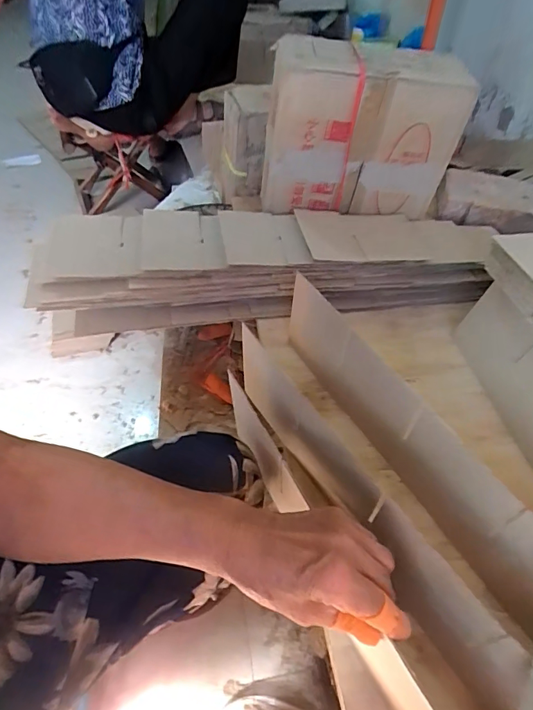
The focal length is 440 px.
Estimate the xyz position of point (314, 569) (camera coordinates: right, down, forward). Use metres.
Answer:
(0.030, 0.131, 0.266)

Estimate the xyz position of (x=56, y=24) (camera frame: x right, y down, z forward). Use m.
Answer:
(-0.503, -0.794, 1.045)

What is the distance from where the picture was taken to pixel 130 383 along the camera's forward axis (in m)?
1.017

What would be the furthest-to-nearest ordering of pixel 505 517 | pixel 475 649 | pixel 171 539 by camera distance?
pixel 505 517
pixel 475 649
pixel 171 539

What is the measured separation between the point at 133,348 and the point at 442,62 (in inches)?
32.87

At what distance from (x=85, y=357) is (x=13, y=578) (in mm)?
793

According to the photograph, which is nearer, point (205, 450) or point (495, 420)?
point (205, 450)

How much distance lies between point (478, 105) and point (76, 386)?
4.261 ft

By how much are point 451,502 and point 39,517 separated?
0.378m

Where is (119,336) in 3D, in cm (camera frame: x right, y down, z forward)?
(-36.8, -4.6, 108.7)

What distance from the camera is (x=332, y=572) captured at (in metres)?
0.260

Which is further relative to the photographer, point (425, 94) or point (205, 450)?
point (425, 94)

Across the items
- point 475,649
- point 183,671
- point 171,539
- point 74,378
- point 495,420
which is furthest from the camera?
point 74,378

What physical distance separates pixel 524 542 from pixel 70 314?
1.051 meters

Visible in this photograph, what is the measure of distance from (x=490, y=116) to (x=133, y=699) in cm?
141.9

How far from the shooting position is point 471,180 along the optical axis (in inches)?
33.79

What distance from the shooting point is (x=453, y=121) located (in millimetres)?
638

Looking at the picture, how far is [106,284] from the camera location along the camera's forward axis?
604 mm

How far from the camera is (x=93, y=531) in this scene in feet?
0.989

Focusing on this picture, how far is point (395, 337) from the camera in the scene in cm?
67.2

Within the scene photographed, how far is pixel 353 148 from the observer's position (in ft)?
2.362

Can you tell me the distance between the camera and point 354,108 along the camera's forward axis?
2.109ft

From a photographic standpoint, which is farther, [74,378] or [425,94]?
[74,378]
